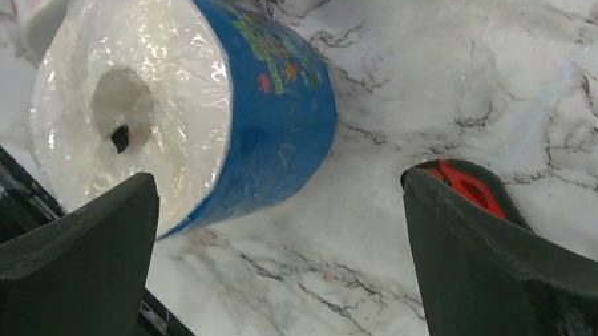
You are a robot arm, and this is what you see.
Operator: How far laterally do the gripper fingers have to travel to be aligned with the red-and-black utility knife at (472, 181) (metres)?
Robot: Close to 0.084 m right.
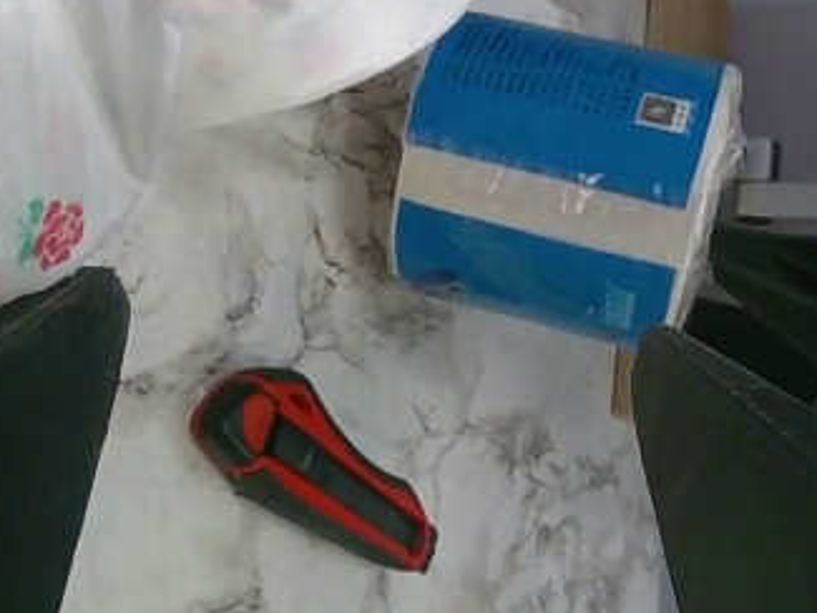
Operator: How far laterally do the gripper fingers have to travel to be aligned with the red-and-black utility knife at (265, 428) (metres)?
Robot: Close to 0.033 m left.
